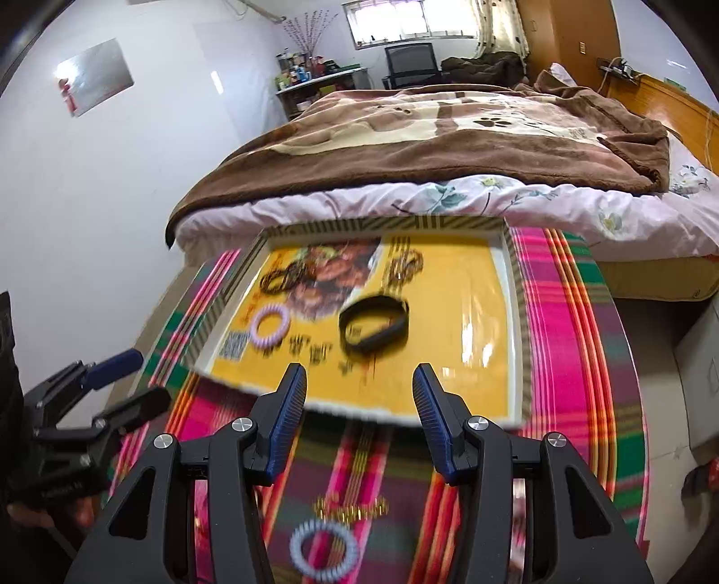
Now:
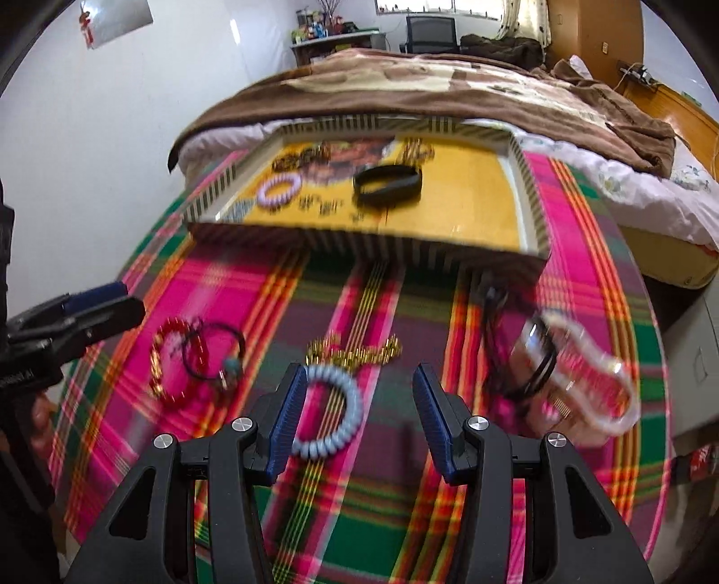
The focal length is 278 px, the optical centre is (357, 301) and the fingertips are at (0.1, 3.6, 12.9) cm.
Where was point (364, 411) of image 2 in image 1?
[360, 552]
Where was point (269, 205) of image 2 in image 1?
[261, 346]
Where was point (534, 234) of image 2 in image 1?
[521, 381]
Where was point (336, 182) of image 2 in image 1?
[324, 314]
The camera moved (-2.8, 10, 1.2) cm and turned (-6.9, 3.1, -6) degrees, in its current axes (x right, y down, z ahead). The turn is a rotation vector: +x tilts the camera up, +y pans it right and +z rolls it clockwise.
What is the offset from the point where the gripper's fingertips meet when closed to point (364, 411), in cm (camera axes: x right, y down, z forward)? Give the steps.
Match in image 1: (360, 552)
Lens distortion: too large to triangulate
Estimated depth ≈ 14.6 cm
Right of the camera ≈ 0.4 cm
Down from the camera ≈ 6.1 cm
From the fingertips = (right, down, depth) − fingertips = (0.4, 6.1, 14.6) − (0.1, 3.6, 12.9) = (0.3, 2.5, 1.7) cm
Is that point where the fingertips would close? no
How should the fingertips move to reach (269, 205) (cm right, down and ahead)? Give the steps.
Match in image 1: (261, 346)
Lens distortion: too large to triangulate
Estimated depth ≈ 26.0 cm
Right of the camera ≈ -8.9 cm
Down from the camera ≈ -9.8 cm
From the fingertips = (right, down, depth) − fingertips = (-8.9, -9.8, 26.0) − (0.1, 3.6, 12.9) = (-9.0, -13.4, 13.1) cm
Is that point where the fingertips would close? no
